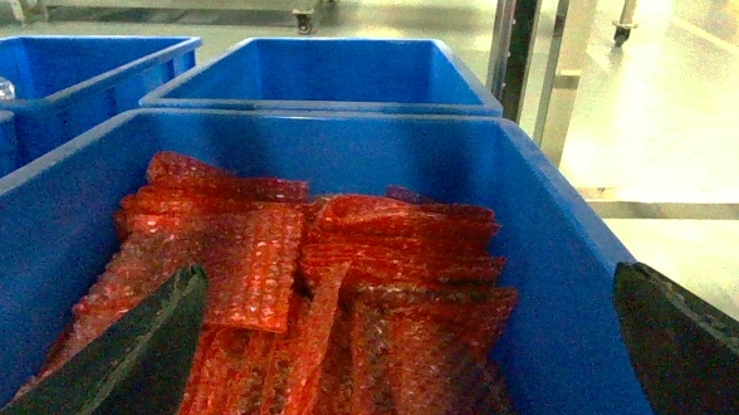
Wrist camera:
Input: How far should the hand move laterally to line up with the large blue bin at pixel (33, 237)? Use cm. A rough figure will do.
Output: 21cm left
Input: How far must you still advance to be level with the large blue bin at pixel (33, 237)? Use cm. A rough figure will do.
Output: approx. 17cm
